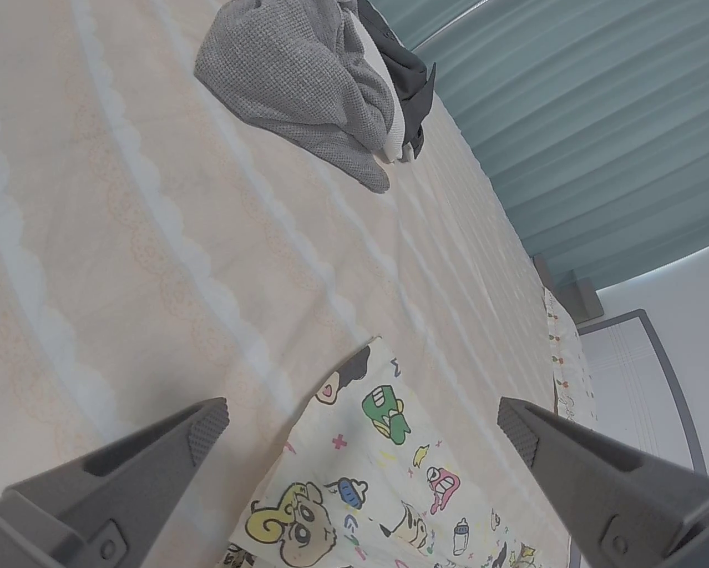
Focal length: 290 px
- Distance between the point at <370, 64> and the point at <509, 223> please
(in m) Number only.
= 0.998
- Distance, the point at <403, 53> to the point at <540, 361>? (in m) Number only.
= 0.778
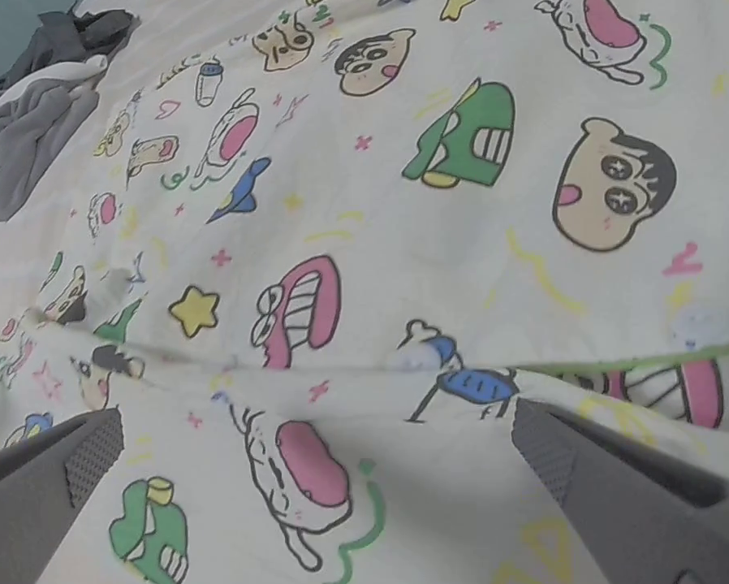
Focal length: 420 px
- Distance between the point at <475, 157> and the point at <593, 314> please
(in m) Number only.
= 0.068
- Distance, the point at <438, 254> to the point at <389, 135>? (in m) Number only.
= 0.059
